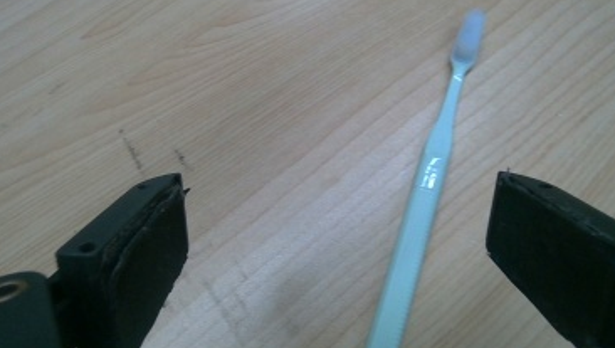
Can you tell me which is farther away, the spot at x=523, y=5 or the pale blue toothbrush @ x=429, y=195? Answer in JSON. Answer: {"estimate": "spot at x=523, y=5"}
Can you tell me which is farther away, the spot at x=350, y=210 or the spot at x=429, y=37? Answer in JSON. Answer: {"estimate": "spot at x=429, y=37"}
Can you tell me which is farther away, the spot at x=523, y=337 or the spot at x=390, y=101? Answer in JSON. Answer: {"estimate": "spot at x=390, y=101"}
Let me know the depth of the spot at x=570, y=105. Report lengths in millimetres. No need to be exact. Answer in JSON. Answer: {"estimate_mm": 181}
Find the distance between the spot at x=377, y=268 and the camera. Report lengths in millimetres. No need to be exact. Answer in JSON. Answer: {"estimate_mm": 161}
Distance, the spot at x=390, y=101 to the pale blue toothbrush @ x=429, y=195 (millimetres)? No need to be exact. Answer in JSON. Answer: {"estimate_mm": 55}
